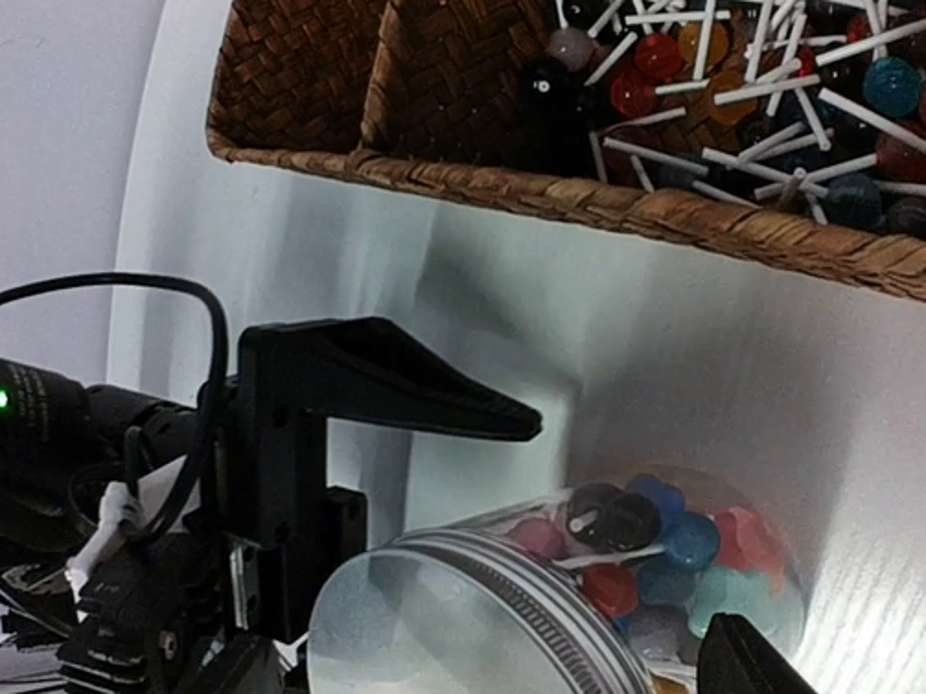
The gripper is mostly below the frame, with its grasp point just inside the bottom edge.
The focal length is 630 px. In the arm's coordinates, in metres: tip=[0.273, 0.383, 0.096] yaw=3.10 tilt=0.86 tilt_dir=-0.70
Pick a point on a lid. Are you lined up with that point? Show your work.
Lid: at (464, 669)
Spot straight below the gripper: (613, 594)
Gap right in the picture ≈ -0.004 m
Gap up in the picture ≈ -0.002 m
Picture right, in the arm's axes = (cos(yaw), sin(yaw)) = (cos(3.10), sin(3.10)) = (-0.999, 0.042)
Picture up, in the arm's axes = (-sin(yaw), cos(yaw)) = (-0.042, -0.999)
Move = gap right × picture right + gap up × picture up = -0.004 × (-0.999, 0.042) + (-0.002) × (-0.042, -0.999) = (0.004, 0.002) m
Goal = tip + move = (0.273, 0.383) + (0.004, 0.002) = (0.277, 0.385) m
Length of the move = √(0.004² + 0.002²) = 0.004 m
Lined up (within 0.02 m)? 0.004 < 0.02, so yes
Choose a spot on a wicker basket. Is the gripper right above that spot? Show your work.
Wicker basket: at (387, 23)
Spot straight below the gripper: (613, 594)
Gap right in the picture ≈ -0.042 m
Gap up in the picture ≈ 0.132 m
Picture right, in the arm's axes = (cos(yaw), sin(yaw)) = (cos(3.10), sin(3.10)) = (-0.999, 0.042)
Picture up, in the arm's axes = (-sin(yaw), cos(yaw)) = (-0.042, -0.999)
Move = gap right × picture right + gap up × picture up = -0.042 × (-0.999, 0.042) + 0.132 × (-0.042, -0.999) = (0.036, -0.134) m
Goal = tip + move = (0.273, 0.383) + (0.036, -0.134) = (0.309, 0.249) m
Length of the move = √(0.036² + (-0.134)²) = 0.139 m
Lined up (within 0.02 m)? 0.139 ≥ 0.02, so no
